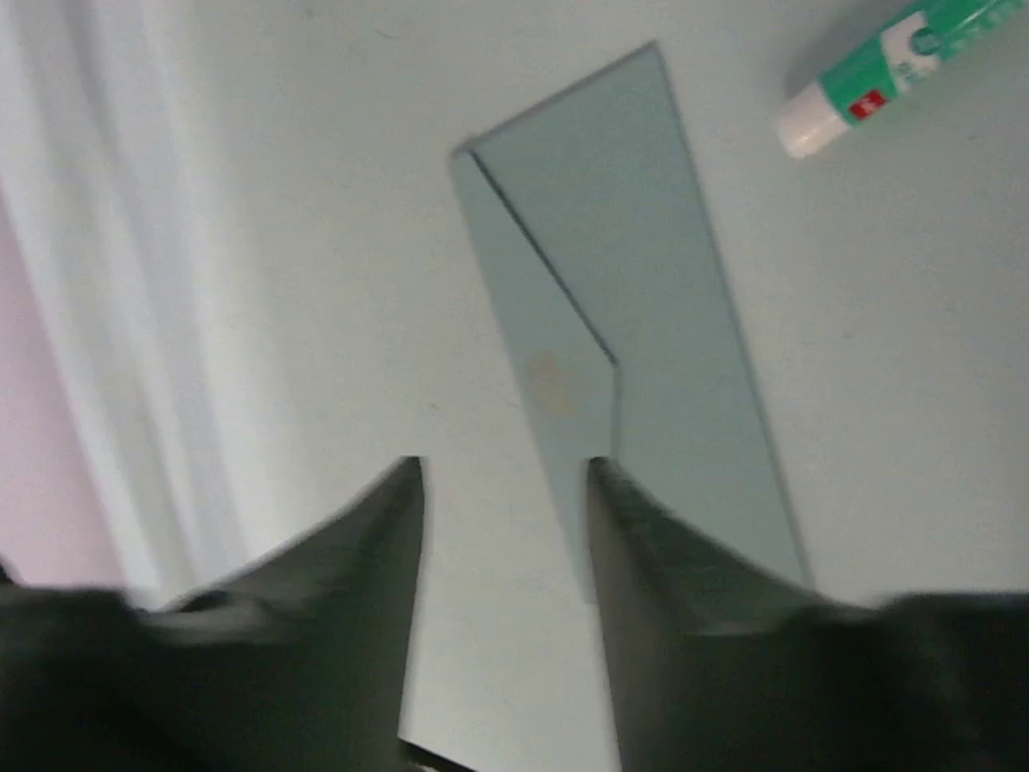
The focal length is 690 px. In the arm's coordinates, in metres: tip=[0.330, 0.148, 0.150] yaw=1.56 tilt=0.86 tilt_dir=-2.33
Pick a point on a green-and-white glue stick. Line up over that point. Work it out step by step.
Green-and-white glue stick: pixel (933, 31)
Where the gripper would land: (753, 336)
Offset right in the picture ≈ 0.044 m
Offset up in the picture ≈ 0.094 m
Picture right, in the arm's axes = (cos(yaw), sin(yaw)) = (cos(1.56), sin(1.56)) = (0.011, 1.000)
Picture up, in the arm's axes = (-sin(yaw), cos(yaw)) = (-1.000, 0.011)
Move = offset right × picture right + offset up × picture up = 0.044 × (0.011, 1.000) + 0.094 × (-1.000, 0.011) = (-0.094, 0.045) m
Target = tip + move = (0.330, 0.148) + (-0.094, 0.045) = (0.236, 0.193) m
Distance to move = √((-0.094)² + 0.045²) = 0.104 m
Lined up already (within 0.02 m)? 0.104 ≥ 0.02, so no
